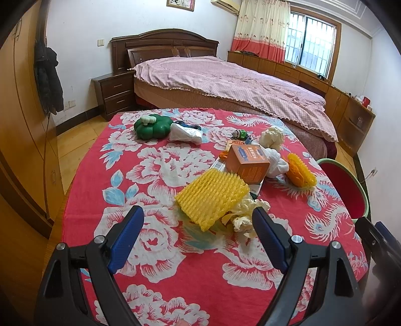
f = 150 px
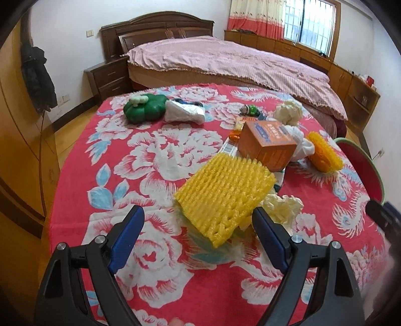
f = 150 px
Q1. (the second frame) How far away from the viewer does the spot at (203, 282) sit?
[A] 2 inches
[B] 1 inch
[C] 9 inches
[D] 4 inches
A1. [D] 4 inches

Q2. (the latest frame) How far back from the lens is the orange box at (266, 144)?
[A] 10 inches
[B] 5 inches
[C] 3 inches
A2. [B] 5 inches

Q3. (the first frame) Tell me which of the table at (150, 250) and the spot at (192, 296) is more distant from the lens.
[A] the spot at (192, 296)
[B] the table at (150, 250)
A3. [B] the table at (150, 250)

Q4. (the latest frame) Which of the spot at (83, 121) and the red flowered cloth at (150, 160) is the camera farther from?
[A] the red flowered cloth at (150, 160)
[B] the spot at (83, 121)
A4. [B] the spot at (83, 121)

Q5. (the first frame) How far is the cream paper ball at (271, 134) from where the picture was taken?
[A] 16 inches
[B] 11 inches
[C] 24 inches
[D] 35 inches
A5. [B] 11 inches

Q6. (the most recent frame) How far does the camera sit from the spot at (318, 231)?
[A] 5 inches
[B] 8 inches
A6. [A] 5 inches

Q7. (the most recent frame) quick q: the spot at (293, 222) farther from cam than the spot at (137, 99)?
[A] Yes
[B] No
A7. [B] No

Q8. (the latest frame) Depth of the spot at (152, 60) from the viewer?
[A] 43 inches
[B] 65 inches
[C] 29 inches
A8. [A] 43 inches

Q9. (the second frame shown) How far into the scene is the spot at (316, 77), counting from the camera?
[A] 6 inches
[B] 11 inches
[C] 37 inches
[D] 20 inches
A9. [C] 37 inches

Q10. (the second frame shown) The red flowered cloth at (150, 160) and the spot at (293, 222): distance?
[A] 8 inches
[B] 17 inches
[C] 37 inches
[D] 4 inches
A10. [A] 8 inches

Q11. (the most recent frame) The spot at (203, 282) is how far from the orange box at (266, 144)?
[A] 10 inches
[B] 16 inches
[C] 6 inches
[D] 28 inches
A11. [C] 6 inches

